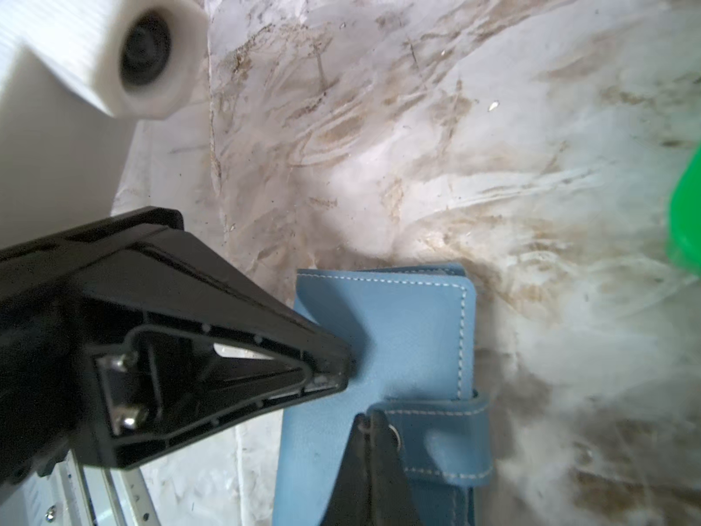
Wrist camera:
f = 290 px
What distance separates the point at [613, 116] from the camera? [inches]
about 3.6 inches

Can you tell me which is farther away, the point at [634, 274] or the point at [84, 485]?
the point at [84, 485]

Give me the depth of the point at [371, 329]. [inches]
about 4.1 inches

